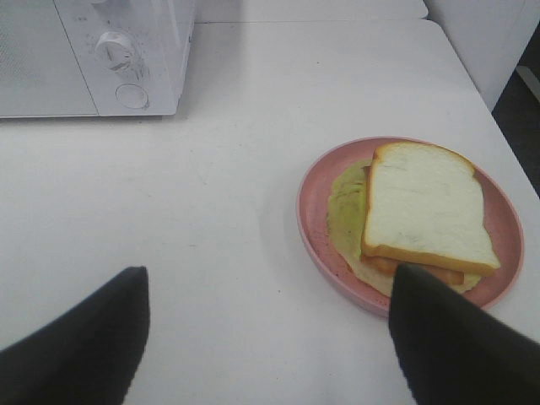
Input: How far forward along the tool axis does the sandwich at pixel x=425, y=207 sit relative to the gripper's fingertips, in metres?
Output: 0.245 metres or so.
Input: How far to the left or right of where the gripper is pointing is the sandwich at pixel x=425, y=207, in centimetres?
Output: 14.6 centimetres to the right or so.
